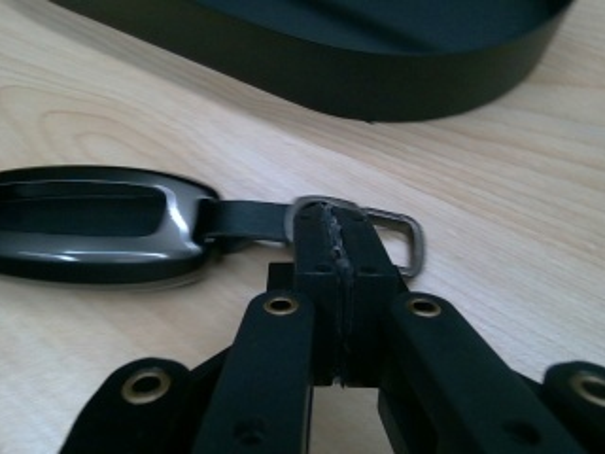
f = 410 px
Q1. Is the fob at x=74, y=222 less than 30 centimetres from the camera? Return JSON.
A1. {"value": true}

Q2. By how much does the camera's distance to pixel x=571, y=57 exceed its distance to the tray wall at x=348, y=76? Use centimeters. Return JSON.
A2. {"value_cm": 3.3}

Q3. Which one is more distant from the lens: pixel x=447, y=197 or pixel x=184, y=350? Return JSON.
A3. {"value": "pixel x=447, y=197"}

Q4. From where this photo was taken, how far away is the strap at x=250, y=220? Use centimeters. Return JSON.
A4. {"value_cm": 10.3}

